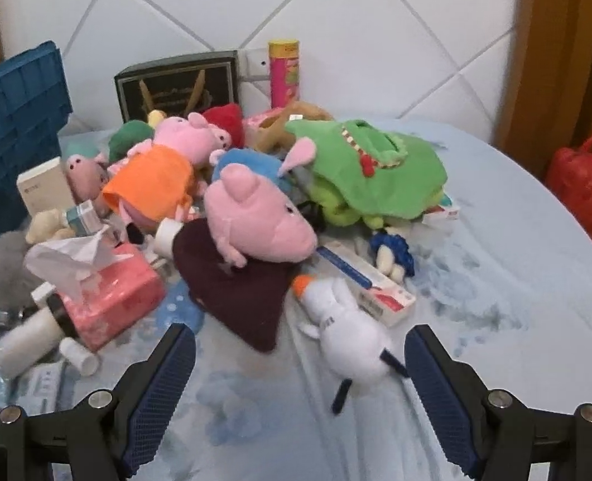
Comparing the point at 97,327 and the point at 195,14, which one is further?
the point at 195,14

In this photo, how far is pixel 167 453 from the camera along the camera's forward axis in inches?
10.04

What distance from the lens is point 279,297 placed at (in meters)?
0.331

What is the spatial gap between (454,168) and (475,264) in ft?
0.898

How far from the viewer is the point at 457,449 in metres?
0.068

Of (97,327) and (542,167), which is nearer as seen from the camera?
(97,327)

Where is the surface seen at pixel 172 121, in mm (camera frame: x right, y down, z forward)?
(-189, -181, 481)

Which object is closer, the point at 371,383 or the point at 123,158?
the point at 371,383

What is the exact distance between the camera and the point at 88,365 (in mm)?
302

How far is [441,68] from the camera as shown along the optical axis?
76.2cm

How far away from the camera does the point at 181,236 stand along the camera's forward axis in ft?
1.138

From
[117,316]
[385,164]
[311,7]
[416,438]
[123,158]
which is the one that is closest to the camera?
[416,438]

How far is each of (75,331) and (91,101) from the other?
2.587ft

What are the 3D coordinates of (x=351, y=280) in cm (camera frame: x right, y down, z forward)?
(6.3, 4.6, 38.8)

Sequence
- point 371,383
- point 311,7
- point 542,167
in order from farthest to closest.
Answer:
point 542,167 > point 311,7 > point 371,383

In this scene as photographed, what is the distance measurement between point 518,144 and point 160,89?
900mm

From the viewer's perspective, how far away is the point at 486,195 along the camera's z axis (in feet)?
1.806

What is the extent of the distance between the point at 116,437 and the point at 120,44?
0.964 meters

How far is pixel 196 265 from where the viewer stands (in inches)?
12.49

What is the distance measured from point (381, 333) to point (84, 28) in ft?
3.293

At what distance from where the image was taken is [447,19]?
0.671m

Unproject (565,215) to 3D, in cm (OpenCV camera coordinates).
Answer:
(51.2, -4.6, 50.5)

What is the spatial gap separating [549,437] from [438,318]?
0.325m
